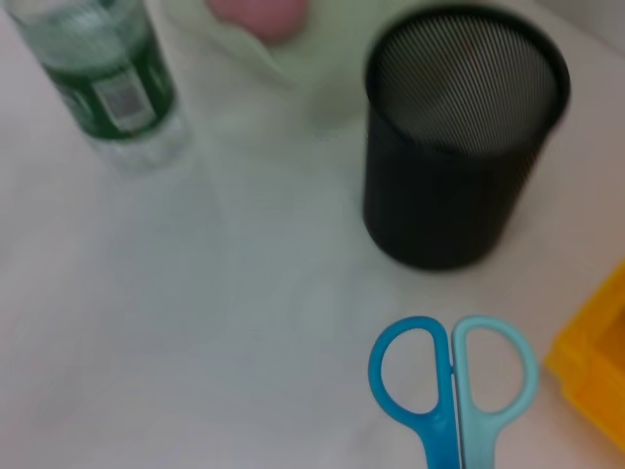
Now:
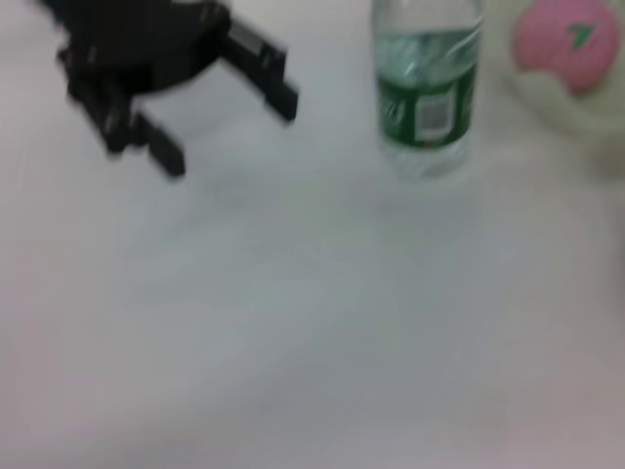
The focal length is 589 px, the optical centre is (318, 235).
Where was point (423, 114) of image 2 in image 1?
[109, 102]
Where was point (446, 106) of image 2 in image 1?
[135, 88]
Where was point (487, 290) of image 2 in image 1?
[237, 273]
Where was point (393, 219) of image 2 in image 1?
[123, 222]
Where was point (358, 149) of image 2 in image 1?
[68, 150]
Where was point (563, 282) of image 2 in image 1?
[309, 242]
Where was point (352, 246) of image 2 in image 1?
[82, 267]
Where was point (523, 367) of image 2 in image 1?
[286, 343]
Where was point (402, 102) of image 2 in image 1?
[77, 94]
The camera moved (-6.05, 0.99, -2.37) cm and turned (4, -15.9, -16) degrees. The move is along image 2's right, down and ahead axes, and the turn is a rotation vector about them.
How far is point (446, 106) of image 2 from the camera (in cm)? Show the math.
In image 1: (135, 88)
Lens distortion: small
With the camera's turn undone = (135, 88) rotated by (-4, 15.9, 16) degrees = (343, 115)
Parallax in x = 343 - 446 = -103 px
Pixels from centre = 343 - 318 = 25 px
Depth = (focal length * move right - pixels from centre * move ahead) / parallax = (589 * (-6.05) - 25 * (-2.37)) / (-103) = (-3563.45 - (-59.25)) / (-103) = -3504.2 / (-103) = 34.0 cm
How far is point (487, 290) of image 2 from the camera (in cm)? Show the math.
In image 1: (237, 273)
Lens distortion: small
With the camera's turn undone = (237, 273) rotated by (-4, 15.9, 16) degrees = (386, 313)
Parallax in x = 386 - 487 = -101 px
Pixels from centre = 386 - 318 = 68 px
Depth = (focal length * move right - pixels from centre * move ahead) / parallax = (589 * (-6.05) - 68 * (-2.37)) / (-101) = (-3563.45 - (-161.16)) / (-101) = -3402.29 / (-101) = 33.7 cm
